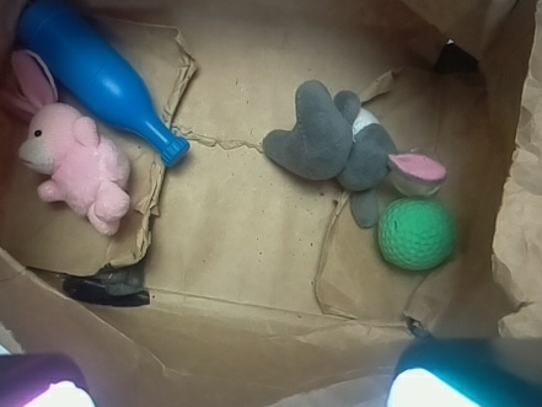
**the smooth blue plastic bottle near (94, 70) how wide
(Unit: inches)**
Just about 1.4 inches.

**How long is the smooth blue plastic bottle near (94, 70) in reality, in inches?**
Estimated 4.9 inches.

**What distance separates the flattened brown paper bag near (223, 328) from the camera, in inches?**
I'd say 9.1 inches.

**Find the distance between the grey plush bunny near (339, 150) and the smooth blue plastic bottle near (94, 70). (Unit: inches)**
About 5.5 inches apart.

